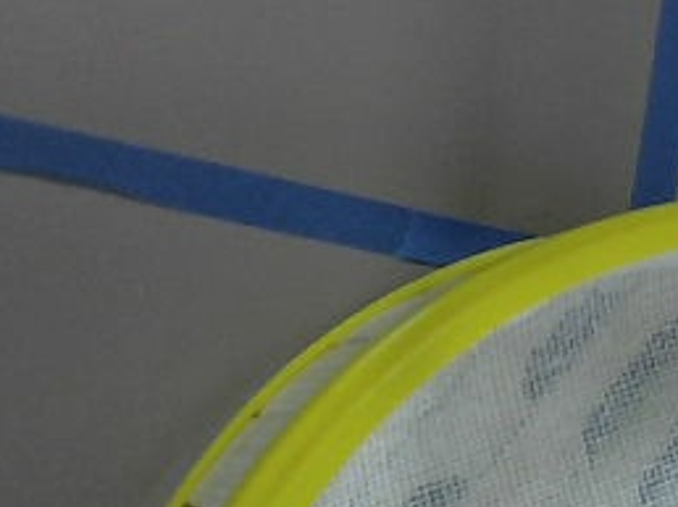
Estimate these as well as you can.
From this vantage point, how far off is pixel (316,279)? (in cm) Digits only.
22.6
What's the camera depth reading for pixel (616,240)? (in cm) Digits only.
17.9
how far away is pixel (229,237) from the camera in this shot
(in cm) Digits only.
22.4
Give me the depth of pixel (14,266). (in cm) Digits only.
21.5
